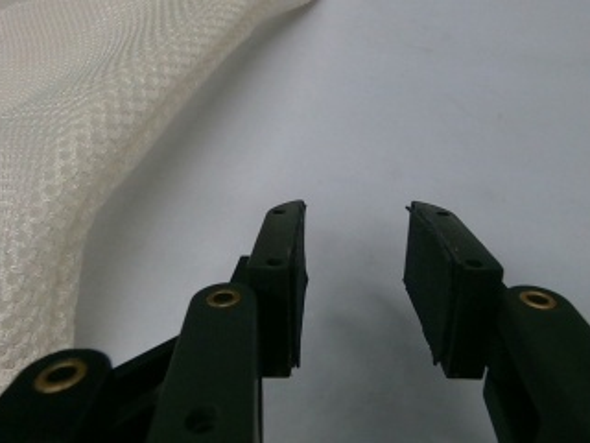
**Question:** Straight-line distance, the surface at (155, 144) to the surface at (100, 117) (cm)?
**Answer:** 2.5

**Question:** Next: depth of the surface at (166, 91) minus depth of the surface at (432, 242). Report lengths in cm.
**Answer:** 7.7

**Question:** How far is the surface at (100, 117) from where the picture was taken (cm)?
**Answer:** 15.1

**Question:** What depth does the camera see the surface at (155, 144) at (cm)?
**Answer:** 17.2

**Question:** For this image, determine the depth of the surface at (76, 192). Report lengths in cm.
**Answer:** 13.7

**Question:** Of the surface at (347, 34) and the surface at (166, 83), which is a longer way from the camera?
**Answer:** surface at (347, 34)

